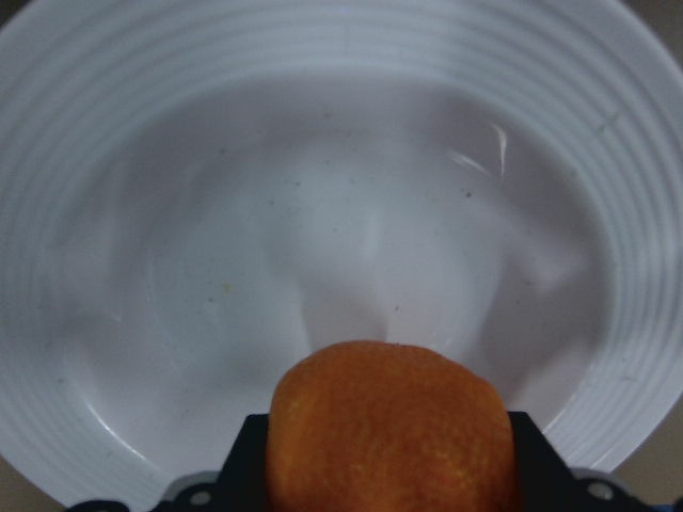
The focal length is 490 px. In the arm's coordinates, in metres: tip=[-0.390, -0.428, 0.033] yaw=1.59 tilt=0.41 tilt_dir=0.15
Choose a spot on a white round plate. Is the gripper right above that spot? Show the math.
White round plate: pixel (248, 184)
Where the gripper would land: (374, 380)
Error right in the image ≈ -0.039 m
Error up in the image ≈ 0.078 m
Image right, in the arm's axes = (cos(yaw), sin(yaw)) = (cos(1.59), sin(1.59)) = (-0.019, 1.000)
Image up, in the arm's axes = (-sin(yaw), cos(yaw)) = (-1.000, -0.019)
Move = error right · image right + error up · image up = -0.039 · (-0.019, 1.000) + 0.078 · (-1.000, -0.019) = (-0.077, -0.040) m
New position = tip + move = (-0.390, -0.428) + (-0.077, -0.040) = (-0.467, -0.468) m
Length of the move = √((-0.077)² + (-0.040)²) = 0.087 m
Lined up (within 0.02 m)? 0.087 ≥ 0.02, so no
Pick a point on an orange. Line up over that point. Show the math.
Orange: pixel (382, 427)
Where the gripper would land: (374, 380)
Error right in the image ≈ -0.005 m
Error up in the image ≈ 0.040 m, after correcting for the viewing angle (in raw pixels, the point is below the landing spot)
Image right, in the arm's axes = (cos(yaw), sin(yaw)) = (cos(1.59), sin(1.59)) = (-0.019, 1.000)
Image up, in the arm's axes = (-sin(yaw), cos(yaw)) = (-1.000, -0.019)
Move = error right · image right + error up · image up = -0.005 · (-0.019, 1.000) + 0.040 · (-1.000, -0.019) = (-0.040, -0.006) m
New position = tip + move = (-0.390, -0.428) + (-0.040, -0.006) = (-0.430, -0.434) m
Length of the move = √((-0.040)² + (-0.006)²) = 0.040 m
Lined up already (within 0.02 m)? 0.040 ≥ 0.02, so no
